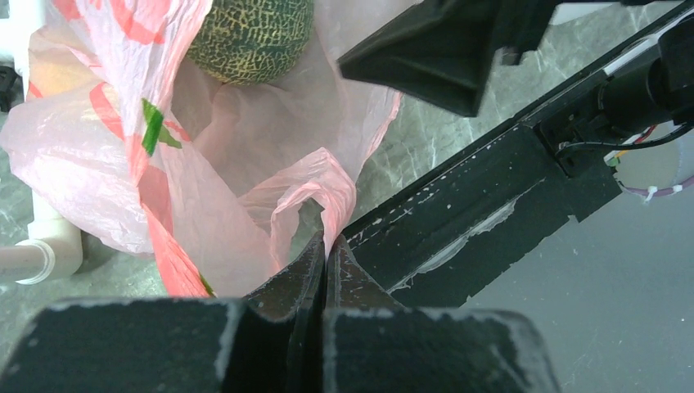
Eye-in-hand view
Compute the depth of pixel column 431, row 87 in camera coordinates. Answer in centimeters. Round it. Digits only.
19

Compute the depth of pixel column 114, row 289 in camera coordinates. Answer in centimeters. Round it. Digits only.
31

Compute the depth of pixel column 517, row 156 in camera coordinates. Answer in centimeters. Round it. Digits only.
37

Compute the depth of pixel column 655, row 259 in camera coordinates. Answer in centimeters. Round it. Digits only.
38

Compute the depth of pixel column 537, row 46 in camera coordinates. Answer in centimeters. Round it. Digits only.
17

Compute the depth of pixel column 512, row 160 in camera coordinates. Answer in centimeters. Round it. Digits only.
37

